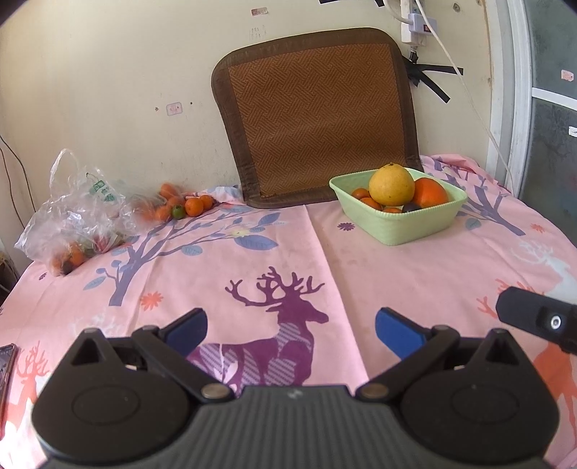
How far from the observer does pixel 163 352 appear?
3.01 inches

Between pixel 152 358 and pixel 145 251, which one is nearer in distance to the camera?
pixel 152 358

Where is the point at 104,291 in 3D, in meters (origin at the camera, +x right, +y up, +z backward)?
(-0.278, -0.063, -0.315)

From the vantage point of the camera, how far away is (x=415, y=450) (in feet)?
0.12

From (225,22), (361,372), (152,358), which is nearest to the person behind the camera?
(152,358)

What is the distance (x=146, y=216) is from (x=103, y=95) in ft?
1.02

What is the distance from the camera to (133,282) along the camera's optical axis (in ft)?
1.07

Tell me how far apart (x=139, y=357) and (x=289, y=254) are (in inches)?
10.64

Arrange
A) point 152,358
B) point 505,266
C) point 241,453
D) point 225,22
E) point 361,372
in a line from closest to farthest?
point 241,453
point 152,358
point 361,372
point 505,266
point 225,22

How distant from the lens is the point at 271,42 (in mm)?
399

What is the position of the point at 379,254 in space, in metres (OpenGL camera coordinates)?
(0.106, -0.008, -0.325)

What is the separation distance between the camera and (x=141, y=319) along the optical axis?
0.877 ft

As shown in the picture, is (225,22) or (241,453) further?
(225,22)

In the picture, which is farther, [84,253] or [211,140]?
[211,140]

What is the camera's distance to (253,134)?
1.631 feet

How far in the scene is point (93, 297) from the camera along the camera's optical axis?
0.30 m

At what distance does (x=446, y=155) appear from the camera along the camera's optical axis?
53.6 cm

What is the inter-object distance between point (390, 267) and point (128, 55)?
2.054 feet

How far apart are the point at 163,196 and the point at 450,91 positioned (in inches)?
27.32

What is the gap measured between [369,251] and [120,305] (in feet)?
1.08

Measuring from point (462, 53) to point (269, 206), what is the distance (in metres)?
0.59

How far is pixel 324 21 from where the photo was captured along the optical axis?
384 millimetres

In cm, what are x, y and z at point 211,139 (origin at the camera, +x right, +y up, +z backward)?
(-17.2, 22.4, -50.3)
